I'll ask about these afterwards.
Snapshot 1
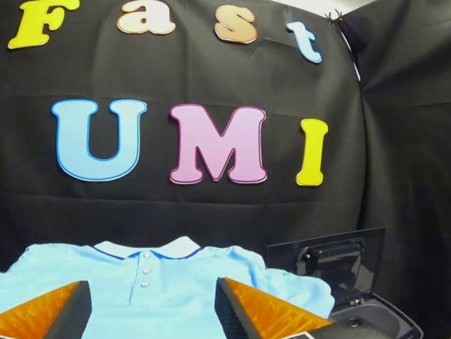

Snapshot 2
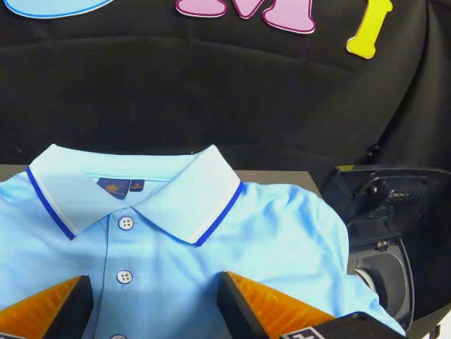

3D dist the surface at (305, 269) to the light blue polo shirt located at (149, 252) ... 110mm
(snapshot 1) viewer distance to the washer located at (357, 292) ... 537mm
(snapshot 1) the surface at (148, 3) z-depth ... 887mm
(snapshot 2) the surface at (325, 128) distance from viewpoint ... 868mm
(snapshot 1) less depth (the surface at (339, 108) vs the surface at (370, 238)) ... the surface at (370, 238)
